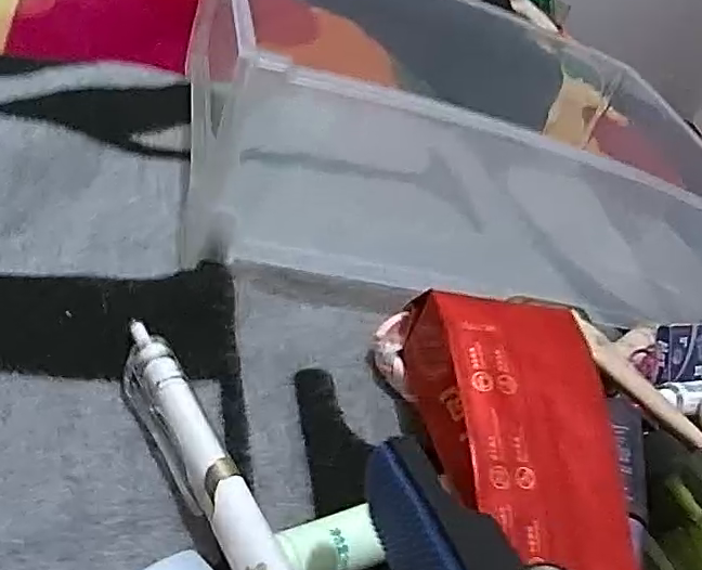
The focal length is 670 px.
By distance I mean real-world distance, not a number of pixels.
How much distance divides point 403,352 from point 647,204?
112mm

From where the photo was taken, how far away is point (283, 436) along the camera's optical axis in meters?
0.18

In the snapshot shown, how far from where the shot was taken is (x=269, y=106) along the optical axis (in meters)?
0.18

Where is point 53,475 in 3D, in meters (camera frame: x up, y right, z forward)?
(-0.046, -0.068, 0.141)

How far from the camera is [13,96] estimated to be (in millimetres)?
228

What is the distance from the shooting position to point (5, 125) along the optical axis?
0.21 metres

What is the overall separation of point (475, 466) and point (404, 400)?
51 mm

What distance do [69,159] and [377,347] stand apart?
0.413 feet

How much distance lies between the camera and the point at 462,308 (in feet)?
0.62

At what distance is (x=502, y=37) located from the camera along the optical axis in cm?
34.5

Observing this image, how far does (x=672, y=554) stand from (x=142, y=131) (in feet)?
0.82

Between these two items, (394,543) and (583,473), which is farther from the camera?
(583,473)

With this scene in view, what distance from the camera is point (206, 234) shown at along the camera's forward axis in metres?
0.21

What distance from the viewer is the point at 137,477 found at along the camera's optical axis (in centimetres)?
15.1

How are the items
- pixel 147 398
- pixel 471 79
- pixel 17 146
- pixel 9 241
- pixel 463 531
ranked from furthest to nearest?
1. pixel 471 79
2. pixel 17 146
3. pixel 9 241
4. pixel 147 398
5. pixel 463 531

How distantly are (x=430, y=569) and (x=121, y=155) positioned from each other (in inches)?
7.92

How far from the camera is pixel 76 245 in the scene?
0.20 metres

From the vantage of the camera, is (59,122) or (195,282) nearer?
(195,282)

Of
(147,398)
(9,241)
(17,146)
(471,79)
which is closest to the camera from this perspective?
(147,398)

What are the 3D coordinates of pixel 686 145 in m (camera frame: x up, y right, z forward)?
(0.071, 0.186, 0.323)

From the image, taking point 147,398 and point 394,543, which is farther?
point 147,398

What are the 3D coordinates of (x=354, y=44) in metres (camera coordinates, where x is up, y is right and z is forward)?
(0.123, 0.006, 0.331)

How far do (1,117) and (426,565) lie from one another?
8.33 inches
